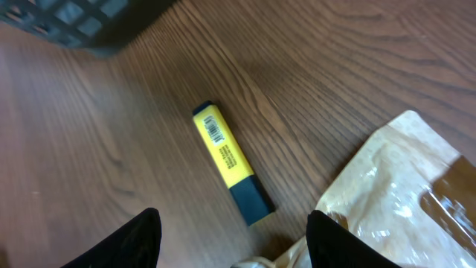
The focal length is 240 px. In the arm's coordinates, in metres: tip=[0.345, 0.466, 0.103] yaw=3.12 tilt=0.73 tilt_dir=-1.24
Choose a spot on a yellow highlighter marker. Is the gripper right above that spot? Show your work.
Yellow highlighter marker: at (255, 205)
Where the gripper would land: (272, 208)
Gap right in the picture: about -0.012 m
Gap up in the picture: about 0.002 m
Picture right, in the arm's axes = (cos(yaw), sin(yaw)) = (cos(3.12), sin(3.12)) = (-1.000, 0.022)
Picture up, in the arm's axes = (-sin(yaw), cos(yaw)) = (-0.022, -1.000)
Move = gap right * picture right + gap up * picture up = -0.012 * (-1.000, 0.022) + 0.002 * (-0.022, -1.000) = (0.012, -0.002) m
Target = tip + move = (0.345, 0.466) + (0.012, -0.002) = (0.357, 0.464) m
Distance to move = sqrt(0.012^2 + (-0.002)^2) = 0.012 m
Lined up (within 0.02 m)? 0.012 < 0.02, so yes
